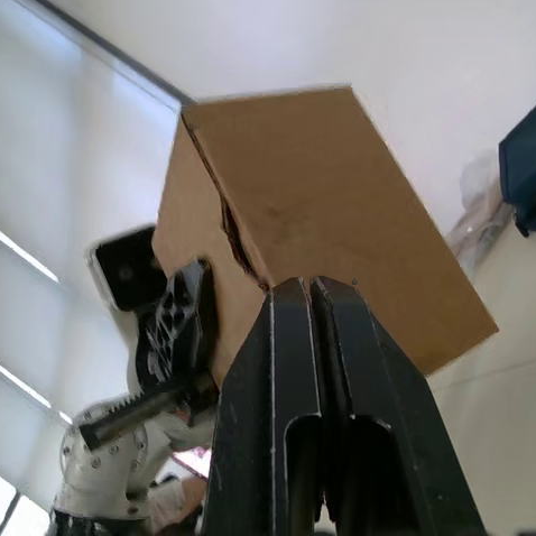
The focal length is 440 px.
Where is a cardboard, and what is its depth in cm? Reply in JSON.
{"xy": [286, 187], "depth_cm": 12.9}
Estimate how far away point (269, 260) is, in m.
0.118
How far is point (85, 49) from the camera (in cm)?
115.5
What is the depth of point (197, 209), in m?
0.140
